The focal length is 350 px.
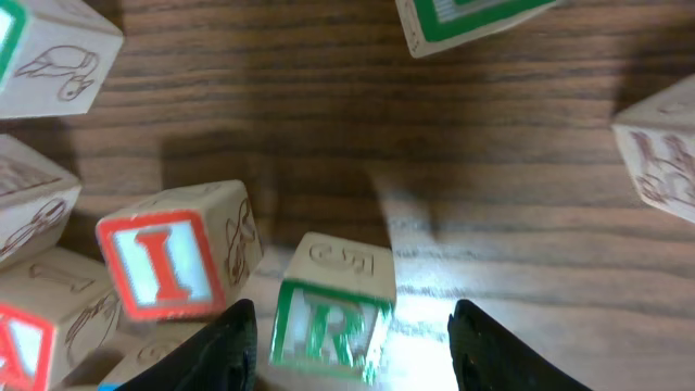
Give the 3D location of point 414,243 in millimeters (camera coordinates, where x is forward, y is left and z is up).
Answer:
(116, -21, -16)

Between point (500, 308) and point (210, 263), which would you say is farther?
point (500, 308)

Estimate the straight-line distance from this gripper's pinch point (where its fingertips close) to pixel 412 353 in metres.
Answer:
0.047

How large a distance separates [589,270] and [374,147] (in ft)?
0.266

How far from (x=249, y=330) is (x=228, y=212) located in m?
0.033

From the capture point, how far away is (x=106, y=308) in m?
0.121

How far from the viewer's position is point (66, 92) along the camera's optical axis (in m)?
0.100

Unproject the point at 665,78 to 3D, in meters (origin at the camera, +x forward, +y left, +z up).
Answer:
(0.097, -0.088, 0.033)

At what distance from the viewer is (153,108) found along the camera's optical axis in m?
0.111

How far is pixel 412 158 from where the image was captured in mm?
109

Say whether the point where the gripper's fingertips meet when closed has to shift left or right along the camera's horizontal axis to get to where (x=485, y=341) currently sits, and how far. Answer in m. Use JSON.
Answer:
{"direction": "right", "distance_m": 0.029}

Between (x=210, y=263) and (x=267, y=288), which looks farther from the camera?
(x=267, y=288)

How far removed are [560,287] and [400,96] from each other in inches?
3.25

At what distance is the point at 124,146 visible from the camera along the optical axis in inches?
4.52

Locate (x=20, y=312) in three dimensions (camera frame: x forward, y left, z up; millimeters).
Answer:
(99, 93, -33)

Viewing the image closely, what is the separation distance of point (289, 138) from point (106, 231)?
5.5cm

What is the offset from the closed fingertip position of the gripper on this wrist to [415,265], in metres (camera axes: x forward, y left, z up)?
(0.023, -0.023, 0.010)

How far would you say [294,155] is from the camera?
111mm

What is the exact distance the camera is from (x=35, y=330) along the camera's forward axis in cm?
10.0

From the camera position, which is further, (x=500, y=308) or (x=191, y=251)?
(x=500, y=308)

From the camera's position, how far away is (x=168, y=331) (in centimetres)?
12.6

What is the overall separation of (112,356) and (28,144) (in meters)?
0.085

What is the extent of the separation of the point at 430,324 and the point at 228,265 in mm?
73

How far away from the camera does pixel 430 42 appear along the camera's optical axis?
7.2 centimetres

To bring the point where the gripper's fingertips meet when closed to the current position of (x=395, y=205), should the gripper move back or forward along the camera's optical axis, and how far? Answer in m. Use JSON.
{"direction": "forward", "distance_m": 0.018}
